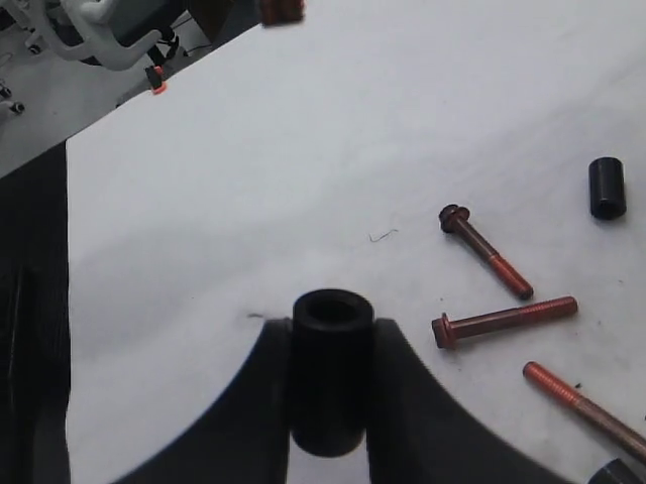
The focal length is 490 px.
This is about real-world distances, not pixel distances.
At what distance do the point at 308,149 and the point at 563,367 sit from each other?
0.263m

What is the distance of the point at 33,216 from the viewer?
500mm

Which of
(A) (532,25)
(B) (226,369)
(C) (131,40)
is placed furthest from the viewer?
(C) (131,40)

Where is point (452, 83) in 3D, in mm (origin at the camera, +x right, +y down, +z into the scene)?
(105, -115, 414)

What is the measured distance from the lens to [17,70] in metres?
2.727

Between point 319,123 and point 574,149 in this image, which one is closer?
point 574,149

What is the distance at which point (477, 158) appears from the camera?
351 millimetres

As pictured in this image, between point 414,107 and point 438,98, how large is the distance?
0.81 inches

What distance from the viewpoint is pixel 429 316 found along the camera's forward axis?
288 millimetres

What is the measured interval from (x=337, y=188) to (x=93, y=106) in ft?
6.550

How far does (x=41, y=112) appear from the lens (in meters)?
2.228

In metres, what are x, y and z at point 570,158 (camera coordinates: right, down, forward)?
(0.158, -0.040, 0.322)

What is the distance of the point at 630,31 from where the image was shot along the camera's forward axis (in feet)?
1.227

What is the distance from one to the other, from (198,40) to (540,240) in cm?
205.4

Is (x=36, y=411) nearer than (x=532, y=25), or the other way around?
(x=36, y=411)

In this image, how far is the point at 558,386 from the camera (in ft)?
0.762

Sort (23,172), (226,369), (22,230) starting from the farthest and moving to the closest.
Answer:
1. (23,172)
2. (22,230)
3. (226,369)

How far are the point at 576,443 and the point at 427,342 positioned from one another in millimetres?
84

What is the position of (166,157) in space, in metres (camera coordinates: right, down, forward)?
(-0.162, -0.064, 0.502)

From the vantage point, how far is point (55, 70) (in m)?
2.502

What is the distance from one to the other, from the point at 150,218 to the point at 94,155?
0.543 ft

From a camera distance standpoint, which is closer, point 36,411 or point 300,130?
point 36,411

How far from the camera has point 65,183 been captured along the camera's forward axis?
0.525 metres
